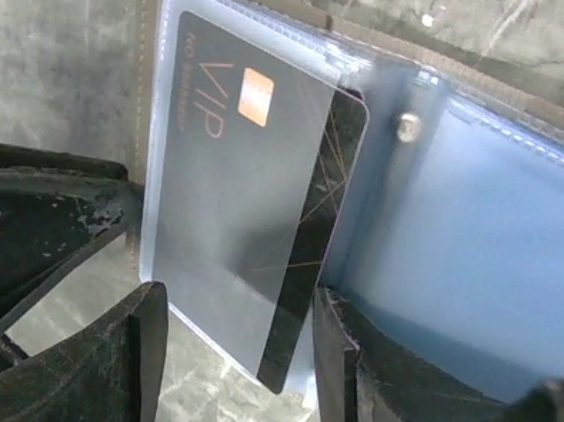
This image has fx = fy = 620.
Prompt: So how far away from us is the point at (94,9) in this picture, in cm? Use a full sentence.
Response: The range from the camera to the point at (94,9) is 18.4 cm.

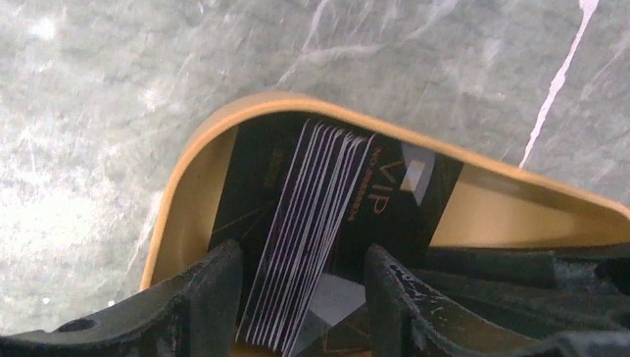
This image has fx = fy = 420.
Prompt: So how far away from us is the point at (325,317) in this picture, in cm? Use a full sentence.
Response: The range from the camera to the point at (325,317) is 15.6 cm.

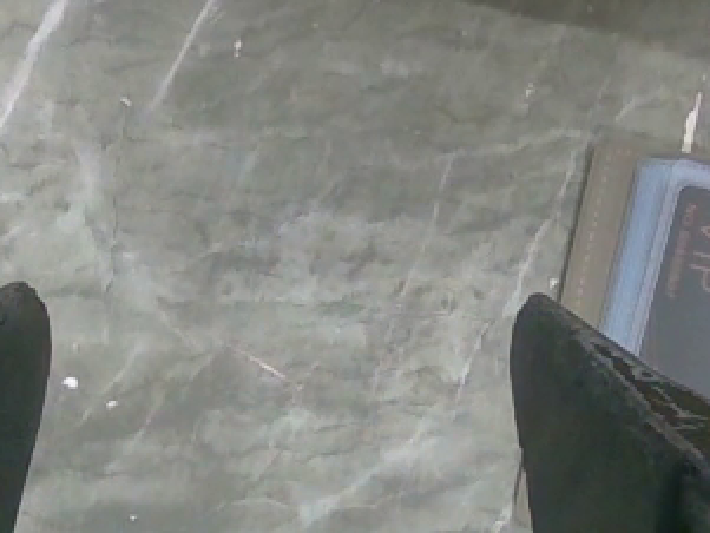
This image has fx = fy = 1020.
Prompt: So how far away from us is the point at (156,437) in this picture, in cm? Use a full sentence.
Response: The range from the camera to the point at (156,437) is 25.1 cm.

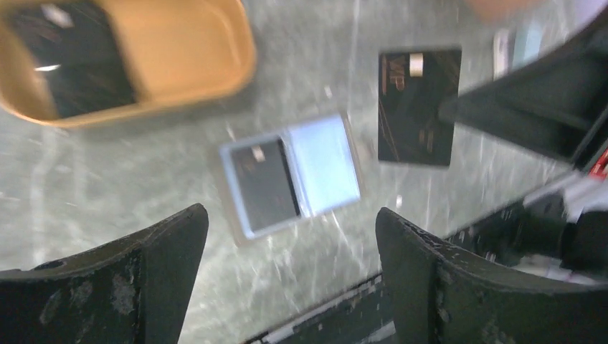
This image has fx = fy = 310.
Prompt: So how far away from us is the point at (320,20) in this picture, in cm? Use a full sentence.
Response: The range from the camera to the point at (320,20) is 34.2 cm.

